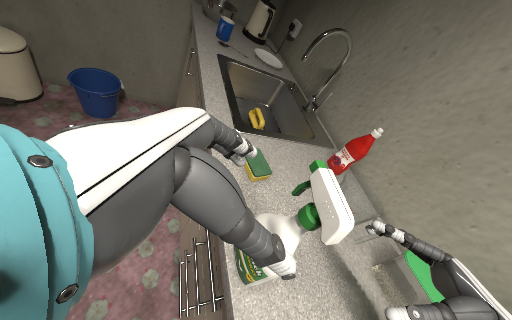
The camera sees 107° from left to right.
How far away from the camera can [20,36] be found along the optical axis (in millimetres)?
1123

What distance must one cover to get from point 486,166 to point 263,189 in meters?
0.593

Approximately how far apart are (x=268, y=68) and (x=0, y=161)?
4.008 ft

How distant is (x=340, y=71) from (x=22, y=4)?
5.967 ft

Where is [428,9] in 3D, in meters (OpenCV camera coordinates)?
(0.583, -0.509, 0.641)

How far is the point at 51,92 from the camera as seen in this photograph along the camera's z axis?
4.566ft

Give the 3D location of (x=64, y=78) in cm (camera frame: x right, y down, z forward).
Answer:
(-145.2, -61.8, 143.8)

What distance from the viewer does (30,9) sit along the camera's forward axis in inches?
43.75

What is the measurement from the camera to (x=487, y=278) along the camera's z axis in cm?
48.3

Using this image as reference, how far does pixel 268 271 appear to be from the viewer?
294 millimetres

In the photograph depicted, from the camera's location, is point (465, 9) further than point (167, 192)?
Yes

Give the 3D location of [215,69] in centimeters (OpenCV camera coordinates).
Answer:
(-17.6, -39.4, 82.6)

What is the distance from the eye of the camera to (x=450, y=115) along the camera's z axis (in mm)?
571

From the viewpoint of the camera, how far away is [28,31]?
1.184m

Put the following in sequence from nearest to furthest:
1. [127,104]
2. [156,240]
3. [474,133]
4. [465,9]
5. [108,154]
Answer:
[108,154] < [474,133] < [465,9] < [156,240] < [127,104]

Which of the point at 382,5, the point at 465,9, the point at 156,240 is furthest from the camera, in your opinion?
the point at 156,240

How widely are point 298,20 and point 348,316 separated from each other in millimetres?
1505

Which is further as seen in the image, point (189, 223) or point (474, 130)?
point (189, 223)

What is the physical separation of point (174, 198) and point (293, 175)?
0.574 meters

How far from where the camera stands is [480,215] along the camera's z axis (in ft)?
1.649

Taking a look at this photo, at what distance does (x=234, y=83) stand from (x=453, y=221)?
102.9cm

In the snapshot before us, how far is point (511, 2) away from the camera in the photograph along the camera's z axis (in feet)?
1.607

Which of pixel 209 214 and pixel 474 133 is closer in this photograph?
pixel 209 214
